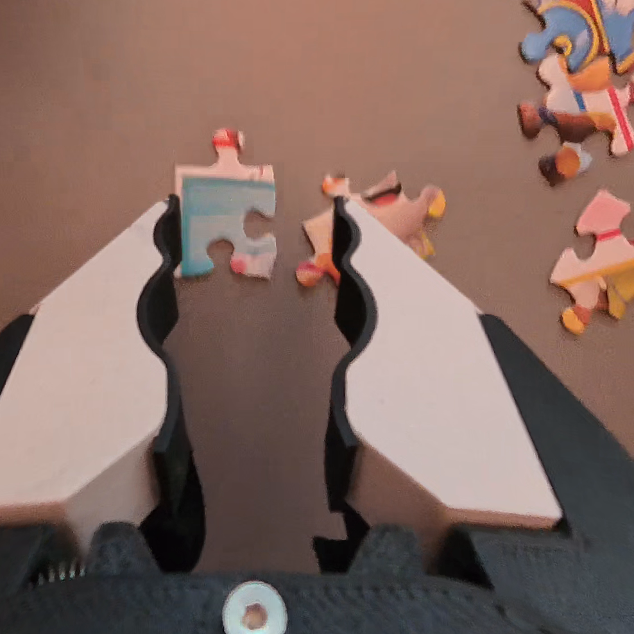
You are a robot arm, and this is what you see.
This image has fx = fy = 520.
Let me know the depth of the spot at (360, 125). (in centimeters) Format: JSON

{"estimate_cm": 18}

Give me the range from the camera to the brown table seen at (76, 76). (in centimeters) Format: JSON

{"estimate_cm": 15}

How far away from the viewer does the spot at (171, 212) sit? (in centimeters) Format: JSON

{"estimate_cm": 12}

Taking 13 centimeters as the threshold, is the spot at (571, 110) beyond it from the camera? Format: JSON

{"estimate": true}

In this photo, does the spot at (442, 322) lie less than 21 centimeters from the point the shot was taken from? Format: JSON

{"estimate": true}

